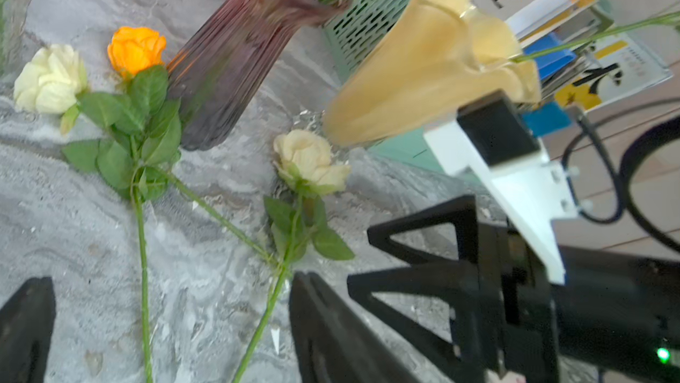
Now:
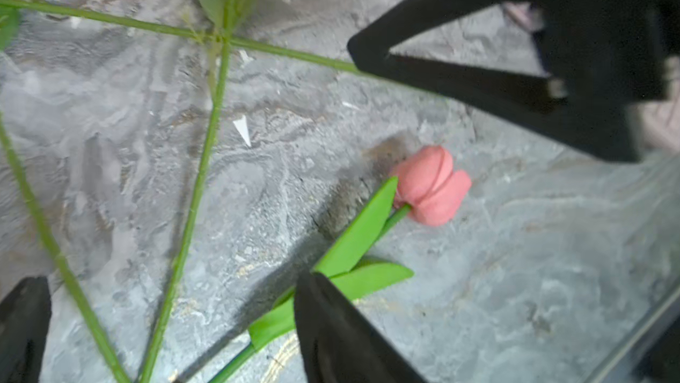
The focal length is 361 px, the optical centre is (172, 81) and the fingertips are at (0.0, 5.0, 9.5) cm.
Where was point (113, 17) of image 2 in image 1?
[217, 214]
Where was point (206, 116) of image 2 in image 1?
[257, 315]
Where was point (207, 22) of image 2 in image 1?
[272, 249]
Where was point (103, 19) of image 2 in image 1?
[211, 212]
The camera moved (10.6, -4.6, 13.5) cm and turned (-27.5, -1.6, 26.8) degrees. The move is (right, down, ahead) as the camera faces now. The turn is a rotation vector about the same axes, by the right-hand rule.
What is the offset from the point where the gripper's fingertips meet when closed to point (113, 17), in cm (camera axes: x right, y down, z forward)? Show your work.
Match in image 1: (217, 214)
Lens distortion: small
Corrected for the turn = (217, 214) rotated by (27.5, 1.6, -26.8) degrees = (239, 6)
Shift in x = 239 - 113 = 126 px
Pixels from centre = 239 - 172 = 67 px
Depth = (focal length · move right - pixels from centre · move ahead) / shift = (361 · 10.6 - 67 · 13.5) / 126 = (3826.6 - 904.5) / 126 = 2922.1 / 126 = 23.2 cm
Right of the camera ≈ -3.8 cm
Down from the camera ≈ -3.9 cm
From the fingertips = (right, down, depth) - fingertips = (-3.8, -3.9, 23.2) - (0.0, 5.0, 9.5) = (-3.8, -8.9, 13.7) cm
Is that point where the fingertips would close? no
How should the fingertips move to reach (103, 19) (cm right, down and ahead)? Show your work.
Match in image 1: (211, 212)
Lens distortion: small
Corrected for the turn = (211, 212) rotated by (27.5, 1.6, -26.8) degrees = (233, 7)
Shift in x = 233 - 103 = 130 px
Pixels from centre = 233 - 172 = 61 px
Depth = (focal length · move right - pixels from centre · move ahead) / shift = (361 · 10.6 - 61 · 13.5) / 130 = (3826.6 - 823.5) / 130 = 3003.1 / 130 = 23.1 cm
Right of the camera ≈ -4.4 cm
Down from the camera ≈ -3.7 cm
From the fingertips = (right, down, depth) - fingertips = (-4.4, -3.7, 23.1) - (0.0, 5.0, 9.5) = (-4.4, -8.7, 13.6) cm
Is that point where the fingertips would close? no
